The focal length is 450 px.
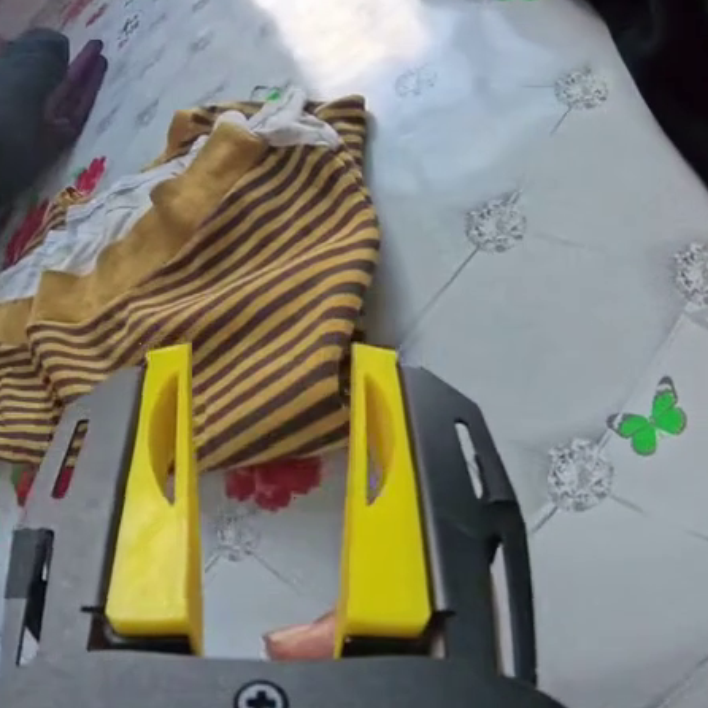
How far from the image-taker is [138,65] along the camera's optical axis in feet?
2.380

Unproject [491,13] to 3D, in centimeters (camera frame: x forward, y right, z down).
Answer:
(39.1, 16.3, -35.0)

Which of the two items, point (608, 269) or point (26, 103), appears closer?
point (608, 269)

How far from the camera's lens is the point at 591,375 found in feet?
0.905

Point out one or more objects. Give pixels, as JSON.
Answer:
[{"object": "yellow brown striped long sleeve", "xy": [227, 264]}]

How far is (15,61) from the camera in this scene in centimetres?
62.7

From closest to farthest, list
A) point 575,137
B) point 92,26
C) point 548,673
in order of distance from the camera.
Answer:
point 548,673
point 575,137
point 92,26

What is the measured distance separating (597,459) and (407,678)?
257mm

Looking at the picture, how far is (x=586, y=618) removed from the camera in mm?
231

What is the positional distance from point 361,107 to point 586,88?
0.683ft

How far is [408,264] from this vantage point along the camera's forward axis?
0.351 meters

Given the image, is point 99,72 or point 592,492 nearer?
point 592,492

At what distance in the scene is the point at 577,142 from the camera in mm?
322

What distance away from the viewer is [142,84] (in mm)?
685

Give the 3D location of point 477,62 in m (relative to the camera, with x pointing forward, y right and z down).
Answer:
(0.381, 0.131, -0.275)

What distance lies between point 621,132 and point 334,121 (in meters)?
0.254

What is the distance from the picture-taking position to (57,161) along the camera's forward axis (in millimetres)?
762

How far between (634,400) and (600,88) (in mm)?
259
